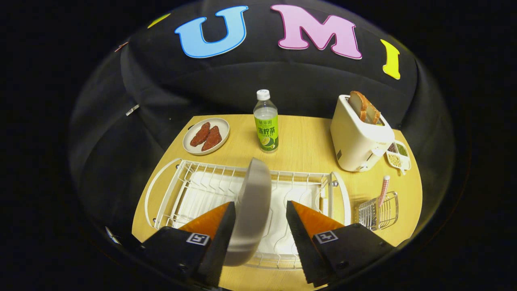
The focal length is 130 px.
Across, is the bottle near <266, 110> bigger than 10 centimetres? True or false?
False.

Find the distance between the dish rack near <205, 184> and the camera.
Looks like 35.4 centimetres.

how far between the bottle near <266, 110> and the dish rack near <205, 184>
Best guess: 29.0 centimetres.

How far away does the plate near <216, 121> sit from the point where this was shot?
Around 54.2 centimetres.

